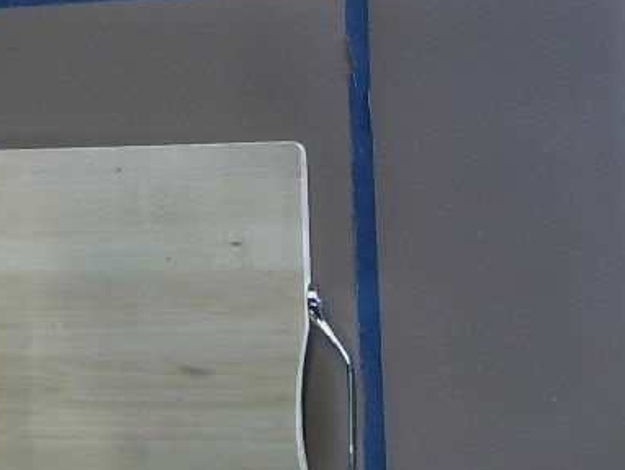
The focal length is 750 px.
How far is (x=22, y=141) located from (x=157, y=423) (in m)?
0.144

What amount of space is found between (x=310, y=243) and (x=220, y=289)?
0.045 metres

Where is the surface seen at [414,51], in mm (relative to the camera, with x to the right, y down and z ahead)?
(46, -82, 333)

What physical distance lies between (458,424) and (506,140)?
0.129 m

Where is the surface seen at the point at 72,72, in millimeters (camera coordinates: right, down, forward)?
(-111, -75, 352)

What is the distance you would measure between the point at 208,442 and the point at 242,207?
10.6cm

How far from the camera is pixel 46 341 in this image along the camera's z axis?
345 mm

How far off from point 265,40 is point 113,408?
0.586ft

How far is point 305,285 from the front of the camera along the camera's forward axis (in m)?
0.336

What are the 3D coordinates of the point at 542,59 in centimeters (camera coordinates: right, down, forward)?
(10.1, -7.7, 32.6)

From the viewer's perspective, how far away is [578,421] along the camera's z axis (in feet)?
1.084

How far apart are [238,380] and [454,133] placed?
0.477ft

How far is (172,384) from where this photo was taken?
1.115 ft

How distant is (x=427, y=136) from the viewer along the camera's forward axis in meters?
0.334

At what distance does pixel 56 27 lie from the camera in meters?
0.353

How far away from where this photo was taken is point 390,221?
1.108 feet

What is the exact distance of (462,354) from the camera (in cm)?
33.6

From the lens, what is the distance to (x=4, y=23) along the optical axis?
14.02 inches
